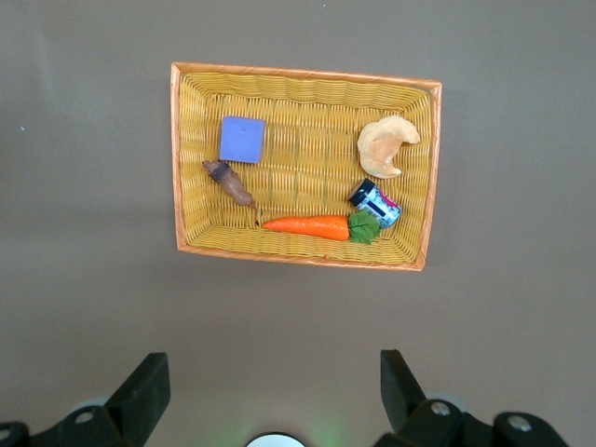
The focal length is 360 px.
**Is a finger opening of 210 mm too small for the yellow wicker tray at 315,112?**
Yep.

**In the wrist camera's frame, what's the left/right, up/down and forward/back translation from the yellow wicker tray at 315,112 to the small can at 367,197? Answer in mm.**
80 right / 140 down / 19 back

